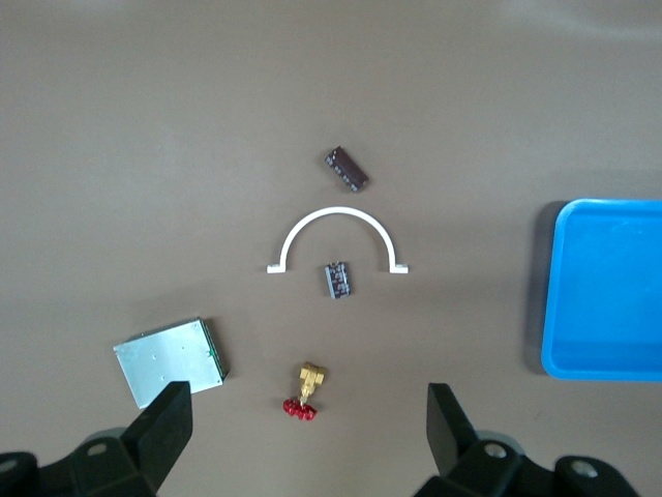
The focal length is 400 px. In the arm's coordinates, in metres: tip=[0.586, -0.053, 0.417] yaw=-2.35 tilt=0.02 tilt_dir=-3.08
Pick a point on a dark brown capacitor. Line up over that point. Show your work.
Dark brown capacitor: at (345, 171)
Going straight down, the gripper lands at: (322, 265)
Error right in the image ≈ 0.035 m
Error up in the image ≈ 0.131 m
Image right, in the arm's axes = (cos(yaw), sin(yaw)) = (cos(-2.35), sin(-2.35)) = (-0.703, -0.711)
Image up, in the arm's axes = (-sin(yaw), cos(yaw)) = (0.711, -0.703)
Move = error right × image right + error up × image up = 0.035 × (-0.703, -0.711) + 0.131 × (0.711, -0.703) = (0.069, -0.117) m
New position = tip + move = (0.586, -0.053) + (0.069, -0.117) = (0.655, -0.170) m
Length of the move = √(0.069² + (-0.117)²) = 0.136 m
Lined up before moving (within 0.02 m)? 0.136 ≥ 0.02, so no
